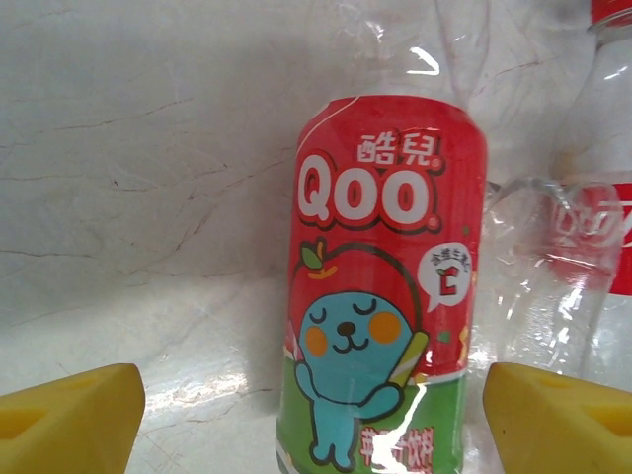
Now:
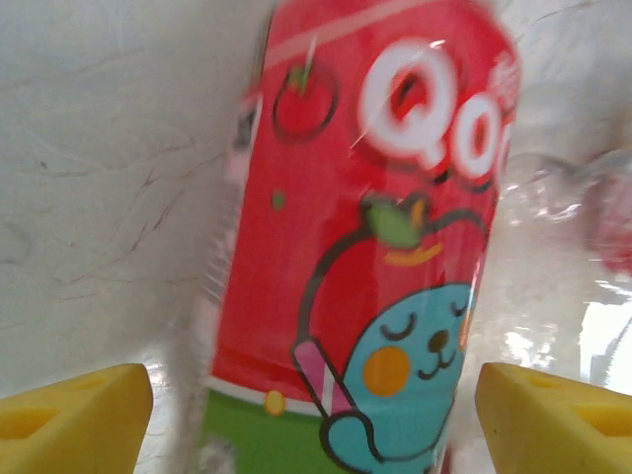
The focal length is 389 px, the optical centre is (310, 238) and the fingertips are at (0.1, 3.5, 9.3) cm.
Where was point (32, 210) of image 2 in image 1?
[105, 217]
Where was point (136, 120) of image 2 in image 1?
[185, 150]
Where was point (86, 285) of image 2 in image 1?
[140, 276]
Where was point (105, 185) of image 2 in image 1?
[159, 199]
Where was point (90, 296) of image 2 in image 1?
[143, 285]
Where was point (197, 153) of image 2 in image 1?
[228, 176]
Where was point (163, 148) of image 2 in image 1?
[203, 172]
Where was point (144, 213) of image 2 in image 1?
[187, 221]
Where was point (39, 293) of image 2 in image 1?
[106, 281]
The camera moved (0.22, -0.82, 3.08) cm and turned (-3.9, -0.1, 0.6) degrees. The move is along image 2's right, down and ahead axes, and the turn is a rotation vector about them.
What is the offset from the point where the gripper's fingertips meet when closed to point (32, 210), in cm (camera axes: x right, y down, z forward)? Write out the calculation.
Match in image 1: (105, 217)
Lens distortion: small
With the camera's turn undone = (105, 217) rotated by (3.9, 0.1, -0.6) degrees = (104, 192)
Parallax in x = 104 − 32 = 72 px
Pixels from centre = 104 − 310 = -206 px
Depth = (focal length × move right − pixels from centre × move ahead) ÷ parallax = (389 × 0.22 − (-206) × 3.08) ÷ 72 = (85.58 − (-634.48)) ÷ 72 = 720.06 ÷ 72 = 10.0 cm
Right of the camera ≈ -7.3 cm
Down from the camera ≈ -0.7 cm
Offset = (right, down, depth) − fingertips = (-7.3, -0.7, 10.0) − (0.1, 3.5, 9.3) = (-7.4, -4.2, 0.7) cm
Between the fingers? no
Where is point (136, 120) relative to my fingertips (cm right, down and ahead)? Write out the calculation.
Match in image 1: (185, 150)
Lens distortion: small
With the camera's turn undone = (185, 150) rotated by (3.9, 0.1, -0.6) degrees = (182, 123)
Parallax in x = 182 − 136 = 46 px
Pixels from centre = 182 − 310 = -128 px
Depth = (focal length × move right − pixels from centre × move ahead) ÷ parallax = (389 × 0.22 − (-128) × 3.08) ÷ 46 = (85.58 − (-394.24)) ÷ 46 = 479.82 ÷ 46 = 10.4 cm
Right of the camera = (x − centre x) × depth ÷ focal length = (136 − 310) × 10.4 ÷ 389 = -4.7 cm
Down from the camera = (y − centre y) × depth ÷ focal length = (120 − 238) × 10.4 ÷ 389 = -3.2 cm
Offset = (right, down, depth) − fingertips = (-4.7, -3.2, 10.4) − (0.1, 3.5, 9.3) = (-4.8, -6.7, 1.1) cm
Between the fingers? no
